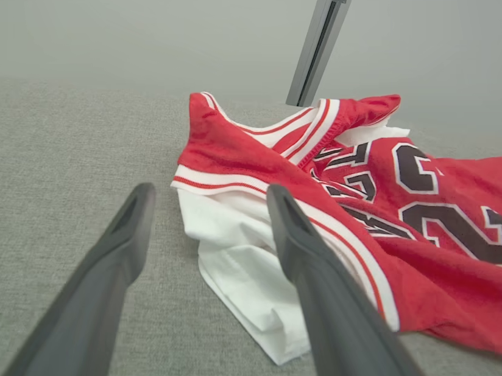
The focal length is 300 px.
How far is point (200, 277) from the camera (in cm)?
17.0
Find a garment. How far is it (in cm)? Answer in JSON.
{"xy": [477, 265], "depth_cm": 16.6}
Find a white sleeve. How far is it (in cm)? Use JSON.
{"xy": [225, 216], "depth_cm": 16.9}
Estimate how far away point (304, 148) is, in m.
0.24
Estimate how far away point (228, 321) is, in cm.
15.3
